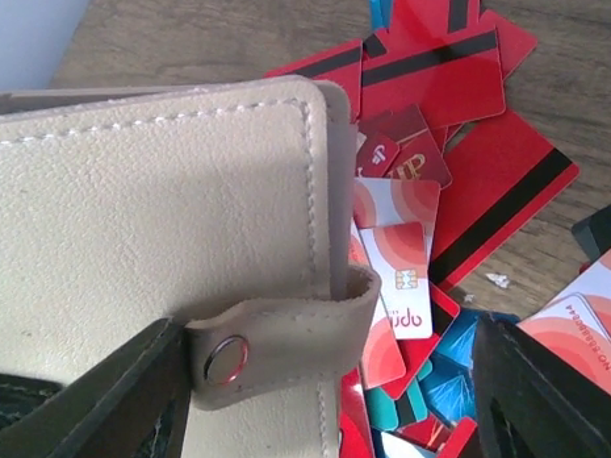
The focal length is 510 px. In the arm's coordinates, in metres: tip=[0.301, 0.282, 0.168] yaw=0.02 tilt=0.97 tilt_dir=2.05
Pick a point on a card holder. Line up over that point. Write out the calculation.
Card holder: at (86, 220)
Where the gripper would land: (333, 349)
Offset right in the image ≈ -0.019 m
Offset up in the image ≈ 0.017 m
Image right, in the arm's axes = (cos(yaw), sin(yaw)) = (cos(0.02), sin(0.02)) = (1.000, 0.020)
Image up, in the arm's axes = (-sin(yaw), cos(yaw)) = (-0.020, 1.000)
Move = offset right × image right + offset up × image up = -0.019 × (1.000, 0.020) + 0.017 × (-0.020, 1.000) = (-0.019, 0.017) m
Target = tip + move = (0.301, 0.282) + (-0.019, 0.017) = (0.282, 0.299) m
Distance to move = √((-0.019)² + 0.017²) = 0.025 m
Lined up before moving (within 0.02 m)? 0.025 ≥ 0.02, so no
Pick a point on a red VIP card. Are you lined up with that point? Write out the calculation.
Red VIP card: at (509, 171)
Where the gripper would land: (333, 349)
Offset right in the image ≈ 0.002 m
Offset up in the image ≈ 0.086 m
Image right, in the arm's axes = (cos(yaw), sin(yaw)) = (cos(0.02), sin(0.02)) = (1.000, 0.020)
Image up, in the arm's axes = (-sin(yaw), cos(yaw)) = (-0.020, 1.000)
Move = offset right × image right + offset up × image up = 0.002 × (1.000, 0.020) + 0.086 × (-0.020, 1.000) = (0.000, 0.086) m
Target = tip + move = (0.301, 0.282) + (0.000, 0.086) = (0.301, 0.368) m
Distance to move = √(0.000² + 0.086²) = 0.086 m
Lined up (within 0.02 m)? 0.086 ≥ 0.02, so no
